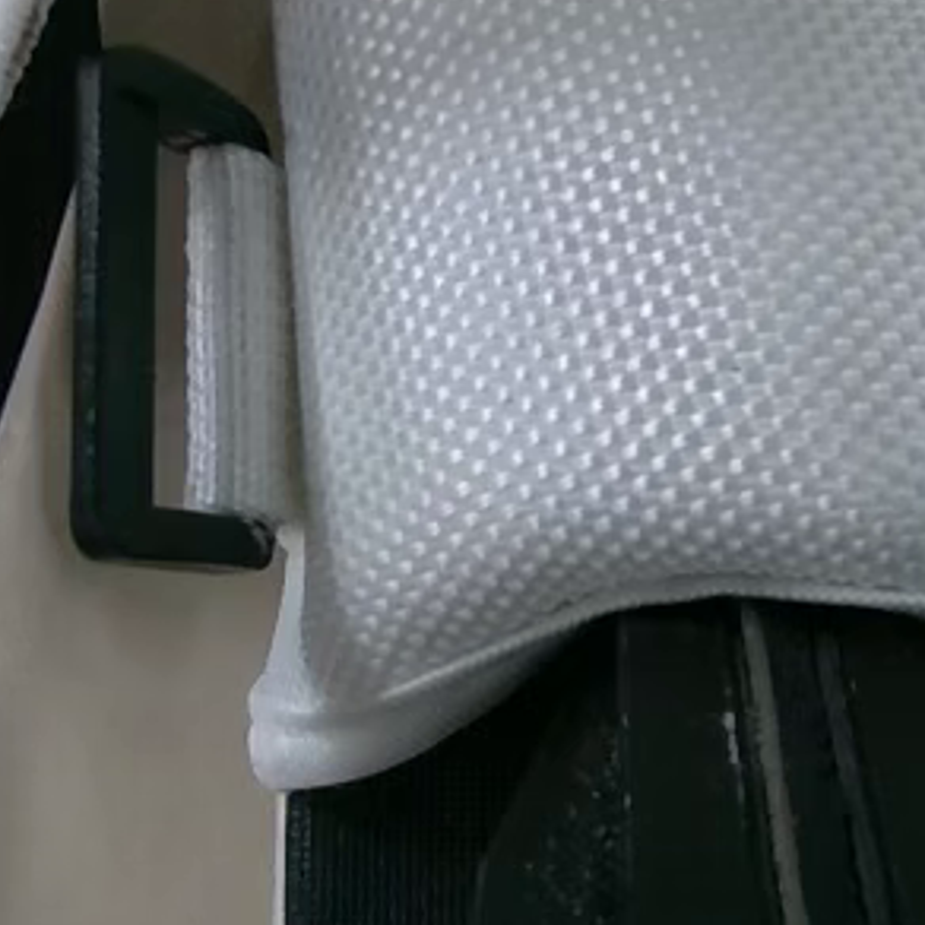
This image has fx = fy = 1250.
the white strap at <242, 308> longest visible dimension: 0.025 meters
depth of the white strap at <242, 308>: 0.086 meters
